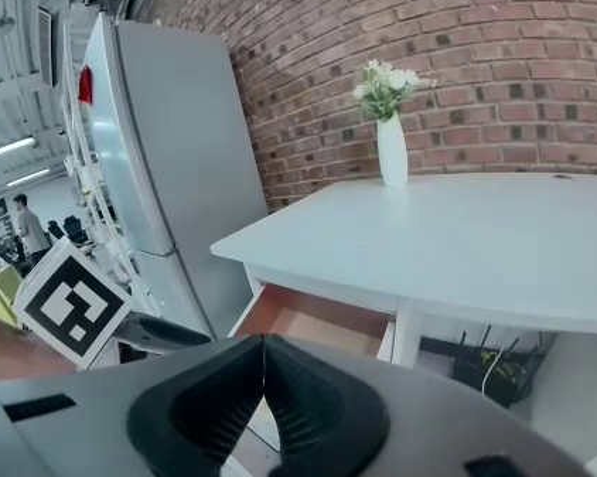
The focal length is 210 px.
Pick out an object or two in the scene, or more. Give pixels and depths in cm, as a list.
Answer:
- tall grey fridge (167,159): 59.0 cm

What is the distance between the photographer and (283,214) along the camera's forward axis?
0.531m

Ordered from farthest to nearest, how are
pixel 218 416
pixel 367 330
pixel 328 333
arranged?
pixel 328 333 → pixel 367 330 → pixel 218 416

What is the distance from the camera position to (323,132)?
779 millimetres

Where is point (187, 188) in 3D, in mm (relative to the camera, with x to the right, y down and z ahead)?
(-376, -171, 662)

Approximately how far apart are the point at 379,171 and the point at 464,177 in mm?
279

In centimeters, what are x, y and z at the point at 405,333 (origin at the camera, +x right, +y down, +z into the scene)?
(16.0, 13.9, 29.5)

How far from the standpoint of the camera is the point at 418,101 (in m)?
0.567

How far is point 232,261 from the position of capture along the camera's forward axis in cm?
85.4

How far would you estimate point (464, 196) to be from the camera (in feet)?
1.302

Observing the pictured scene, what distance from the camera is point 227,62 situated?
2.453 ft

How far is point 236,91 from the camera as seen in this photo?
81.1 centimetres

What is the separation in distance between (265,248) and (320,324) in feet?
0.756

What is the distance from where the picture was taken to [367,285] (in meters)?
0.212

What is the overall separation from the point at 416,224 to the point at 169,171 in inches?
27.08

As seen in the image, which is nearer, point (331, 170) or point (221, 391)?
point (221, 391)

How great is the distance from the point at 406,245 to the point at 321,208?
0.266 meters

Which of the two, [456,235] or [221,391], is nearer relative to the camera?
[221,391]
